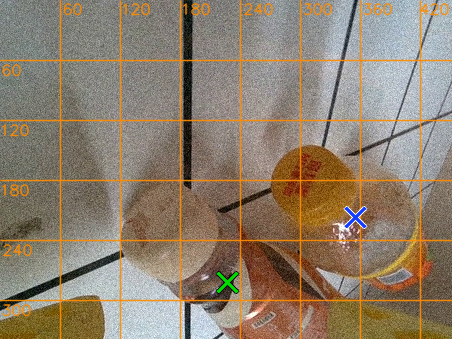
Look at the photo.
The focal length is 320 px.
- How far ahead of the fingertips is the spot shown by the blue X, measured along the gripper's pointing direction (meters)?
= 0.053
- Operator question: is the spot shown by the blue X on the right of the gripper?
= Yep.
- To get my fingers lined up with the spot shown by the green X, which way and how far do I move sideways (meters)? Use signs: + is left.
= -0.005
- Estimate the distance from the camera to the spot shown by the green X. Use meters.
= 0.115
